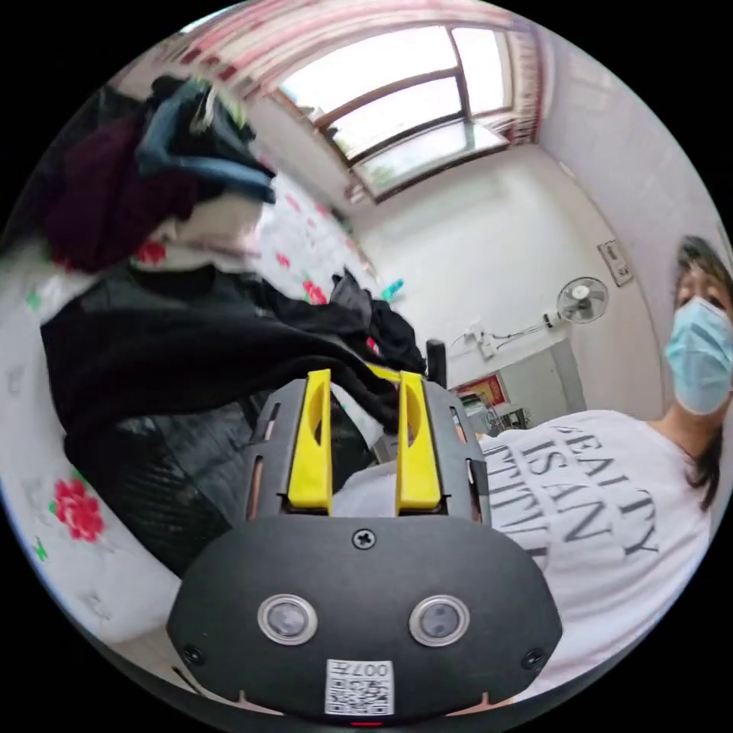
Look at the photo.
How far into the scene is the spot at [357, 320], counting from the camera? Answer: 0.93 meters.
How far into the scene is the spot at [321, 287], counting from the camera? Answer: 0.94 meters.
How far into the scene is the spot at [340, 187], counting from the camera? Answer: 1.73 meters.
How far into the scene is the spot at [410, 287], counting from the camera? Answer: 2.05 meters.
